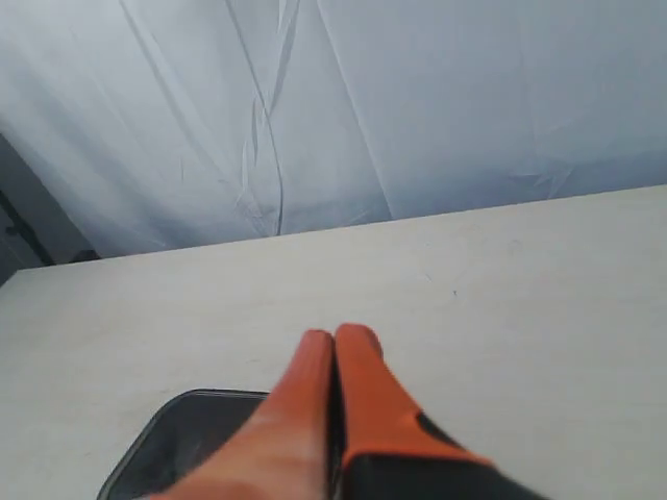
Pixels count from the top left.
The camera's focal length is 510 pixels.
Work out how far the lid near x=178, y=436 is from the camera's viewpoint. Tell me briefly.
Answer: Depth: 52.4 cm.
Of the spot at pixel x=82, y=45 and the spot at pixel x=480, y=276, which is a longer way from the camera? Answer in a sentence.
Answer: I'd go with the spot at pixel x=82, y=45.
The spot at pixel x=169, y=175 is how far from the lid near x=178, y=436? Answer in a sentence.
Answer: The distance is about 60.5 cm.
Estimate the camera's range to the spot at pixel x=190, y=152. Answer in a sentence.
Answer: The camera is 96.3 cm from the spot at pixel x=190, y=152.
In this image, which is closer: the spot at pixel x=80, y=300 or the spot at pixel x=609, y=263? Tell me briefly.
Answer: The spot at pixel x=609, y=263, it seems.
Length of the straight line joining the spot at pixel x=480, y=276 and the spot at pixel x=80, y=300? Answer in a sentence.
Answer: That's roughly 70.9 cm.
